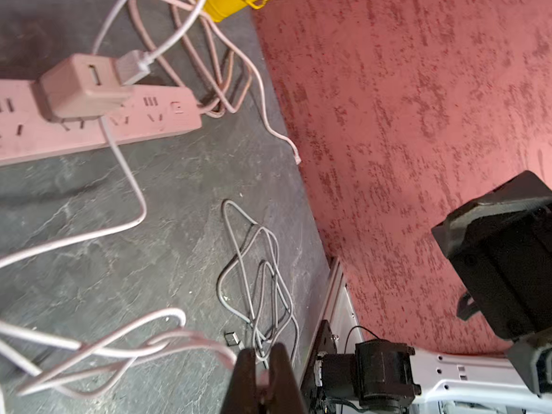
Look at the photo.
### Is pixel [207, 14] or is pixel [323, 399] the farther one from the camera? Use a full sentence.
In terms of distance to the camera, between pixel [207, 14] and pixel [323, 399] the larger belongs to pixel [323, 399].

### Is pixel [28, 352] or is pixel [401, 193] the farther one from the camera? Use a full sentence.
In terms of distance to the camera, between pixel [28, 352] and pixel [401, 193] the larger belongs to pixel [401, 193].

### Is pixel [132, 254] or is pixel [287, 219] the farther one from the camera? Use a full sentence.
In terms of distance to the camera, between pixel [132, 254] and pixel [287, 219] the larger belongs to pixel [287, 219].

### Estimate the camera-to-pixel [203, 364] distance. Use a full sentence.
Relative to the camera, pixel [203, 364] sits at a depth of 13.0 inches.

